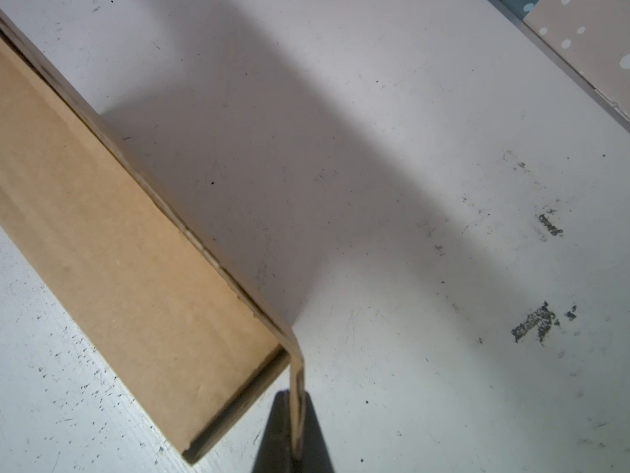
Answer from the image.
Where along the depth axis is the spot at column 47, row 39, counting from the camera?
=> 302mm
How much is the distance from the spot at column 47, row 39 to the spot at column 431, row 323?
=> 492mm
Estimate the camera's range to the spot at column 330, row 315.
=> 272mm
